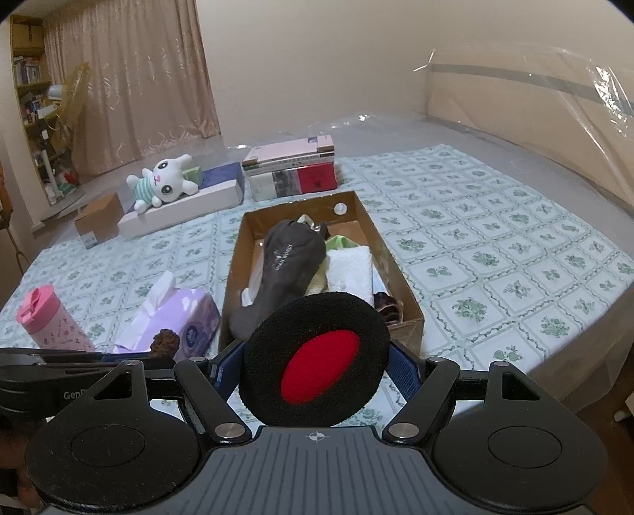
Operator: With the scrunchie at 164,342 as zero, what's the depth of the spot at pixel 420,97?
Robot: 126.7 centimeters
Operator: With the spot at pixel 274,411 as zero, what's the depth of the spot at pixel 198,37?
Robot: 137.9 centimeters
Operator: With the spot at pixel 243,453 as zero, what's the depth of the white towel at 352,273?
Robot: 28.7 centimeters
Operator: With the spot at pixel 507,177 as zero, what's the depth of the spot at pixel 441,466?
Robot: -65.5 centimeters
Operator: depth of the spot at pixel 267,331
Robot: 13.4 centimeters
